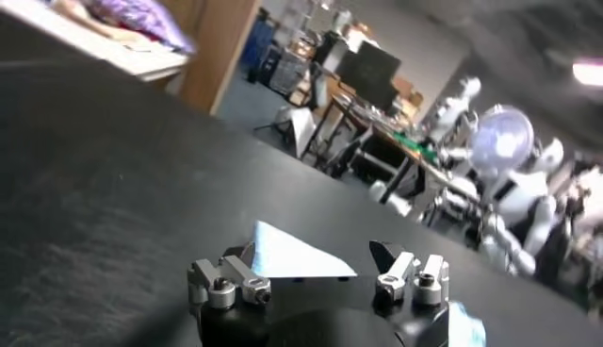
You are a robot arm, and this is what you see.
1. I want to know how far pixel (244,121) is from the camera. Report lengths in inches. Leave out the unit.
137.7
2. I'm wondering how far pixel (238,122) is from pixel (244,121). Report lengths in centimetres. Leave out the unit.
14.1
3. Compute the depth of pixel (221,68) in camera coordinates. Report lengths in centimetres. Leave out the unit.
94.6
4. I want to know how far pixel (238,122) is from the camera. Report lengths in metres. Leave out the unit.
3.365
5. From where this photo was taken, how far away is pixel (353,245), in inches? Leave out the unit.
16.4
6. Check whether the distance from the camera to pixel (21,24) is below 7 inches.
No.
